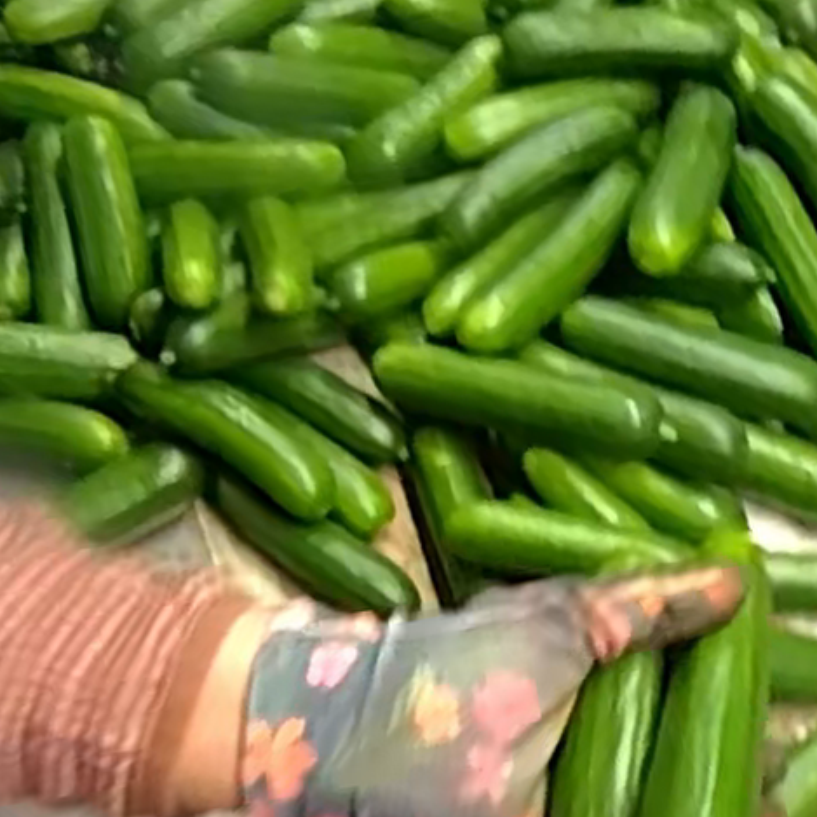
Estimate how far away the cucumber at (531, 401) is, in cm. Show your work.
Edges: (370, 371), (658, 430)
Actual size ≈ 12.5 cm
Size in pixels = √((658 − 370)² + (430 − 371)²) = 294 px
Focal length ≈ 1270 px
Distance from the camera = focal length × actual size / size in pixels = 1270 × 12.5 / 294 = 54.0 cm
